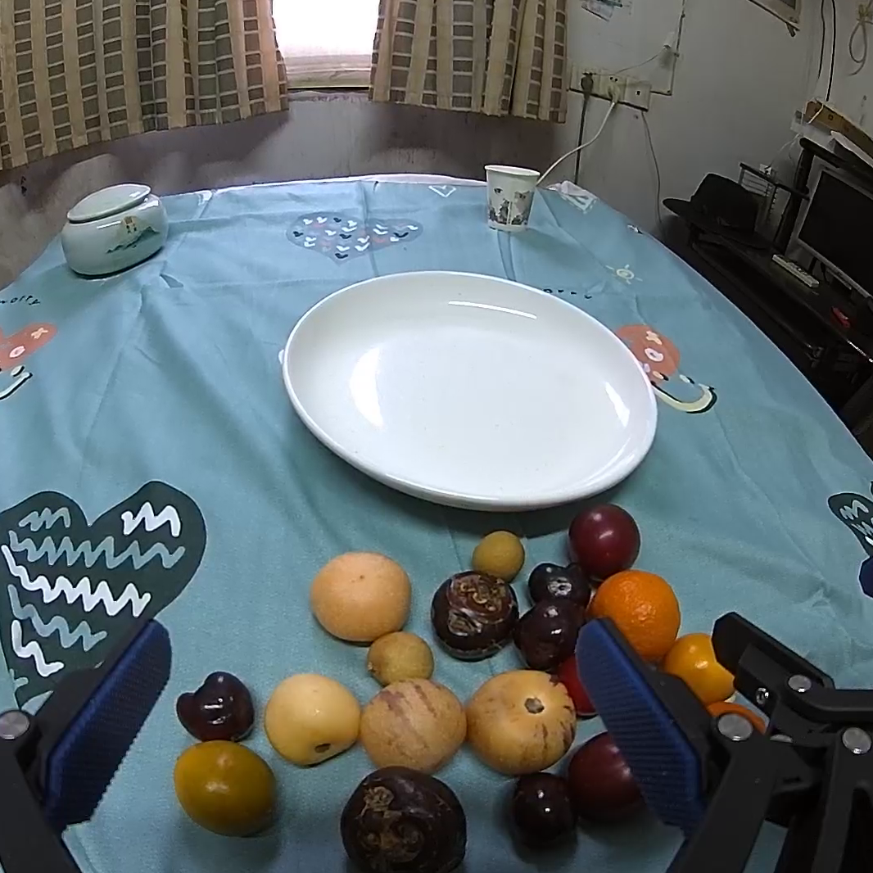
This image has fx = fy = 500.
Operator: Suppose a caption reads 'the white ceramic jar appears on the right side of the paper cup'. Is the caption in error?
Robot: yes
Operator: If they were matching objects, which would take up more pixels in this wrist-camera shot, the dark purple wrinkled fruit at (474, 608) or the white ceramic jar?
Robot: the dark purple wrinkled fruit
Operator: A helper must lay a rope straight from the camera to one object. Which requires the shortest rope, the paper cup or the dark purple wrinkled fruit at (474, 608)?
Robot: the dark purple wrinkled fruit
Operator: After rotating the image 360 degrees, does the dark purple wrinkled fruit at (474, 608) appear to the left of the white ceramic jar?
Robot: no
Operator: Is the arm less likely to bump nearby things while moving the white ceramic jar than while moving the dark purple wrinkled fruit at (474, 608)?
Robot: no
